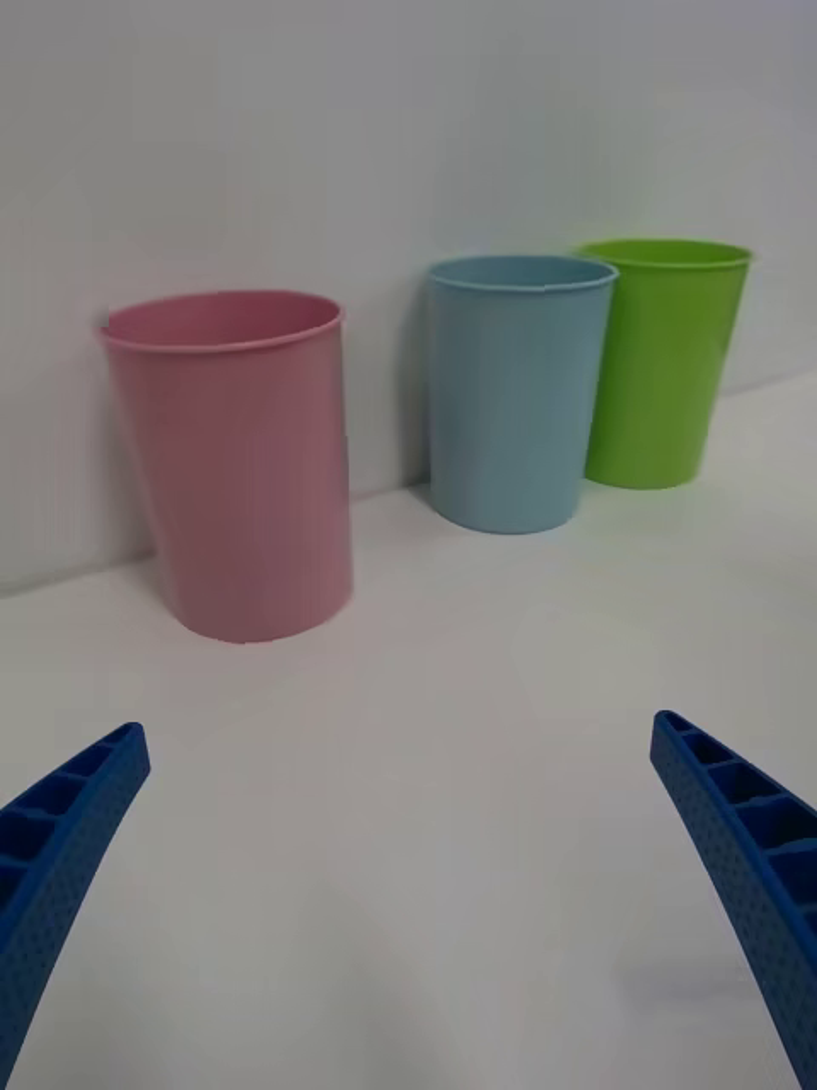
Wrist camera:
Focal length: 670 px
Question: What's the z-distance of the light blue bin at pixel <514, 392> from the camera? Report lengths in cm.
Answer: 54.9 cm

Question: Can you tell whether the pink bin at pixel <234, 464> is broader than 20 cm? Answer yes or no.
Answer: No

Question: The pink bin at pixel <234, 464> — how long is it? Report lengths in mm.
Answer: 267 mm

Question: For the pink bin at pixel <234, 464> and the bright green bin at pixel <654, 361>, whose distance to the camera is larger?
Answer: The bright green bin

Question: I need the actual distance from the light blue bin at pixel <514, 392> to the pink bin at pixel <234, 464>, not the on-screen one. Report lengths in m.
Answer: 0.248 m

